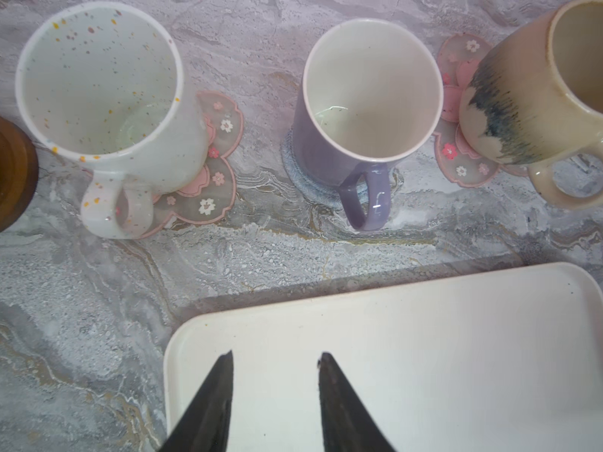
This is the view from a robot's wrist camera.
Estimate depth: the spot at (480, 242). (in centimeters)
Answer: 26.0 centimeters or so.
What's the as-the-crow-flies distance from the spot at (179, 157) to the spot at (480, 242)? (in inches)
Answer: ~10.8 inches
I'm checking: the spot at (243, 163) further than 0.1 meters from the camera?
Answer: Yep
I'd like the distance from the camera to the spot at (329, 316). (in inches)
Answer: About 8.9 inches from the camera.
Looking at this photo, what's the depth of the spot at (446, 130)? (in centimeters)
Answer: Roughly 26.8 centimeters from the viewpoint.
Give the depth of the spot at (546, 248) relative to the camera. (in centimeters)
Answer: It's about 26.9 centimeters away.
